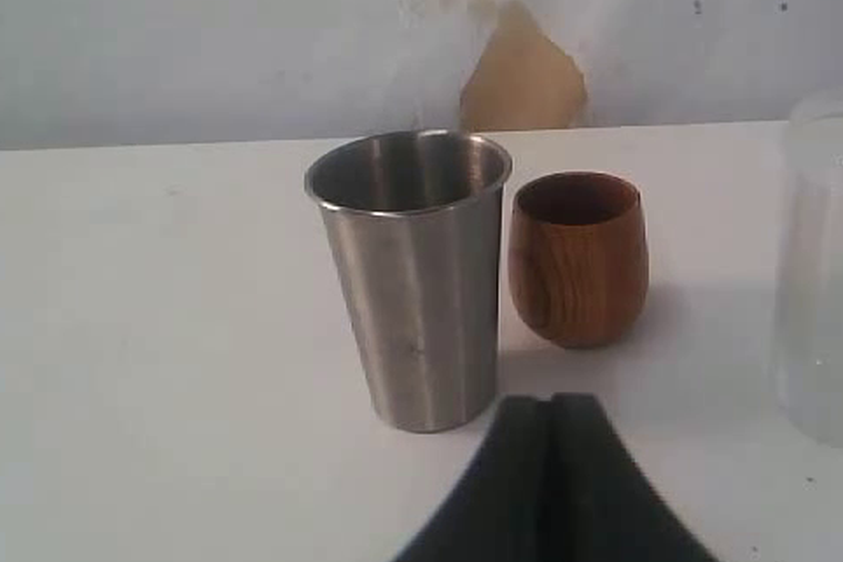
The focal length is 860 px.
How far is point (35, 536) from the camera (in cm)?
35.8
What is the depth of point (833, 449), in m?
0.390
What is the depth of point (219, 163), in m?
0.698
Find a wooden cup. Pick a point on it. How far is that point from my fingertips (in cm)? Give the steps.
Where the fingertips would meet: pixel (545, 442), depth ≈ 12.0 cm
Wooden cup: pixel (578, 235), depth ≈ 42.2 cm
Ahead = object depth - fingertip depth = 42.2 - 12.0 = 30.2 cm
Right of the fingertips ≈ 2.0 cm
Down from the fingertips ≈ -2.1 cm
Straight-line distance = √(ahead² + right² + down²) = √(30.2² + 2.0² + (-2.1)²) = 30.3 cm
